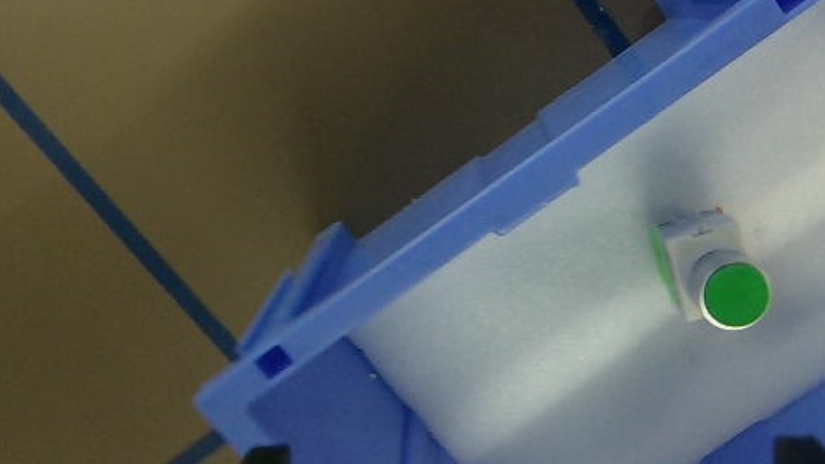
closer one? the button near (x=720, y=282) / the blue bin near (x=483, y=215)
The blue bin is nearer the lens.

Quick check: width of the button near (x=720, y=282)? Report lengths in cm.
Around 2.8cm across.

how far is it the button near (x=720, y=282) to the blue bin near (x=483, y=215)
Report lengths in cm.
12.8cm or so.

